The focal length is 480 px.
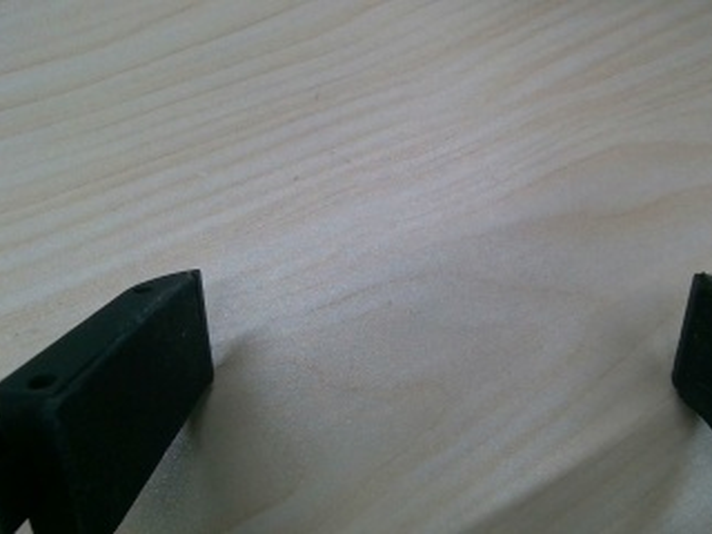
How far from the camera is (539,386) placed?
0.307ft

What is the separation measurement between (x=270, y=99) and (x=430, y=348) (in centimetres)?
8.1

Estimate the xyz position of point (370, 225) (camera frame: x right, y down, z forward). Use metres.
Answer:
(0.004, -0.010, 0.113)

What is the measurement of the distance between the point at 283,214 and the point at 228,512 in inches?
2.51

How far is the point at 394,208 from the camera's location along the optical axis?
115mm

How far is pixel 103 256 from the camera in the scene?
116 millimetres

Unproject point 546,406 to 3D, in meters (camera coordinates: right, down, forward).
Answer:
(0.037, 0.027, 0.092)

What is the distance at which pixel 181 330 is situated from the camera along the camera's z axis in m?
0.079

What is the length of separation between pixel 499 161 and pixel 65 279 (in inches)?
4.14

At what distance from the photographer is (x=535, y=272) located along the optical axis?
104 mm

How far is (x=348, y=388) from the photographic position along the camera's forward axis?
0.320 feet

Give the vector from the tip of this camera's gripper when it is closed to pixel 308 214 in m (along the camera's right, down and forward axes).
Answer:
(-0.031, -0.020, 0.004)

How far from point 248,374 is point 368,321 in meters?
0.027

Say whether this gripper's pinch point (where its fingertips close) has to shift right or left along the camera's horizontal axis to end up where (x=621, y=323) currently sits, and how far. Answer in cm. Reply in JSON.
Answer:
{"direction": "right", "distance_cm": 3.6}

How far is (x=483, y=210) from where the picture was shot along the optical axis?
112mm

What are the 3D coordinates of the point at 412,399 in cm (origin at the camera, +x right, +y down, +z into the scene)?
(1.1, 2.6, 9.5)

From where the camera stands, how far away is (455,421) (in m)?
0.092

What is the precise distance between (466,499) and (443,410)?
0.053ft

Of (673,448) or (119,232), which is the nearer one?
(673,448)

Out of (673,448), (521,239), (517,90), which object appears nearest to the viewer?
(673,448)

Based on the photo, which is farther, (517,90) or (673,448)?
(517,90)

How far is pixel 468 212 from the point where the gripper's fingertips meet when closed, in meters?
0.022

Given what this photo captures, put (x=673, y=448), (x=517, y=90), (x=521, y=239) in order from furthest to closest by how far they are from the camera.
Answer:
(x=517, y=90) > (x=521, y=239) > (x=673, y=448)

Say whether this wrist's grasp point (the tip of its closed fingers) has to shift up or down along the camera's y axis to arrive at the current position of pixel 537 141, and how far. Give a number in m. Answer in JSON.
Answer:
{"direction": "up", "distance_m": 0.040}

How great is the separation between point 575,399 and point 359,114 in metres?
0.087

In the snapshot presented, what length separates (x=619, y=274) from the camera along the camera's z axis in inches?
4.01
